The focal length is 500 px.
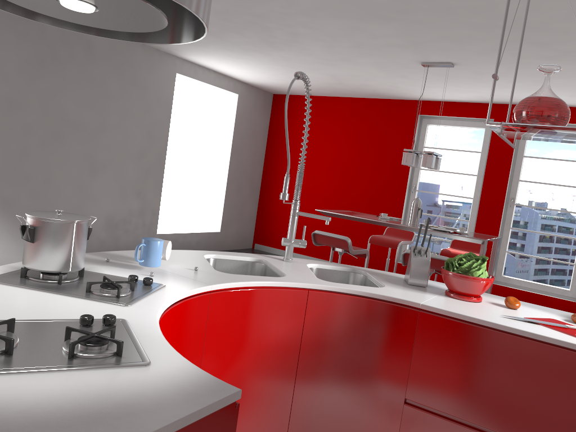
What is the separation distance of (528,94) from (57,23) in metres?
5.44

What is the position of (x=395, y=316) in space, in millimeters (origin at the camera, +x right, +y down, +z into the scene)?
(438, 411, 2040)

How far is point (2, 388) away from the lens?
86 cm

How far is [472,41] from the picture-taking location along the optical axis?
407 centimetres

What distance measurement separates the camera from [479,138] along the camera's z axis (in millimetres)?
6659

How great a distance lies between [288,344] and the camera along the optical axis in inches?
81.5

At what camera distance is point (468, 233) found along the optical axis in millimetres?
4800

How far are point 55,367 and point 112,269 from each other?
2.96 feet

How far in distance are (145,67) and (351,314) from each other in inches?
192

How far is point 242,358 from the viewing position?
198 centimetres

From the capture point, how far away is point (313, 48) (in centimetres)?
501

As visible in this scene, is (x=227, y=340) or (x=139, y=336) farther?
(x=227, y=340)

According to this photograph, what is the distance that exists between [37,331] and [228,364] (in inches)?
36.9

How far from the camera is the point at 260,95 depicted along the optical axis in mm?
7970

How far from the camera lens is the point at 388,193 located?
7.19 meters

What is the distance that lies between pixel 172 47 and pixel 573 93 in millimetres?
4478

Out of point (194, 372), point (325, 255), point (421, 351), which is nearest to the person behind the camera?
point (194, 372)

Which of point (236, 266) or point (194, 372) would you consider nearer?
point (194, 372)

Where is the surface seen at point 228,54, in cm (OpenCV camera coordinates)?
(-69, -189, 584)

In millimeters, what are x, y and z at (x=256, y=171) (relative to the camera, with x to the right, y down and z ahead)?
(-514, -737, 8217)

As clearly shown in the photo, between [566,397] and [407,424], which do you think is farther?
[407,424]

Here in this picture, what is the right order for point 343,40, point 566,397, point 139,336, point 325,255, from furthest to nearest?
point 325,255 → point 343,40 → point 566,397 → point 139,336

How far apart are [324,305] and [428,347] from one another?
1.46 ft
